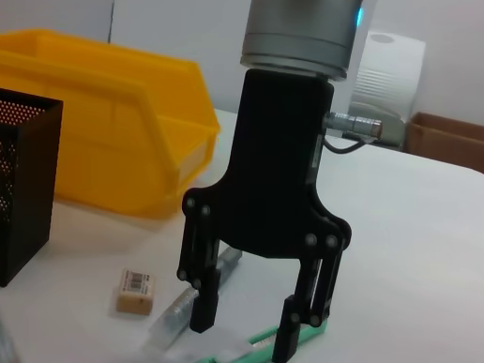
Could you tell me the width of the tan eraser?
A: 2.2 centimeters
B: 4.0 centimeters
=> A
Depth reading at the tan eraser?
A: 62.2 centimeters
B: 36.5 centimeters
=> B
